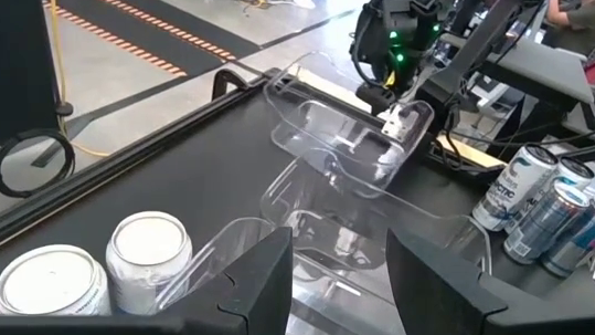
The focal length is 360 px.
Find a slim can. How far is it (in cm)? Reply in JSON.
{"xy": [564, 203], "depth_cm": 51.7}
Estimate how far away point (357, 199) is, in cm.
59.0
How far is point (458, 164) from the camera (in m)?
0.741
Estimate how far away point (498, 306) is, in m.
0.060
